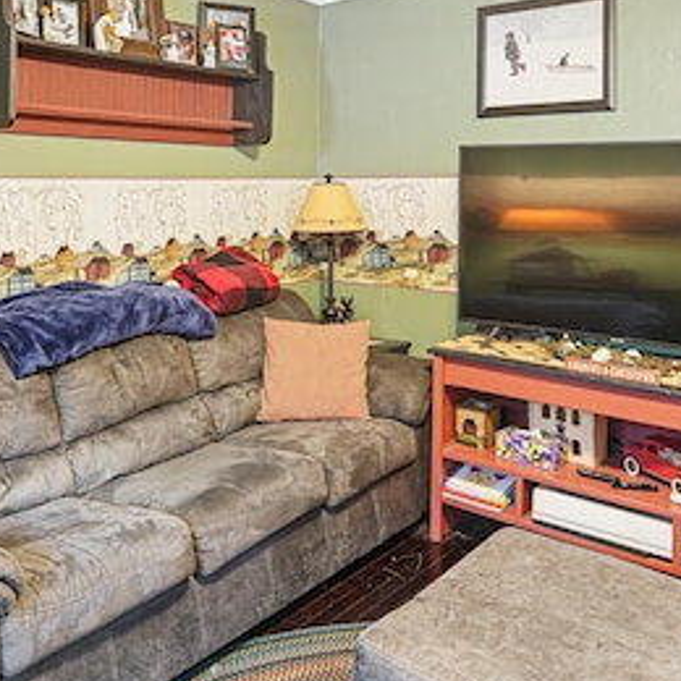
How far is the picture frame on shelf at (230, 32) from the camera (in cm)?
354.6
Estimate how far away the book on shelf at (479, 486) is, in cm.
315.2
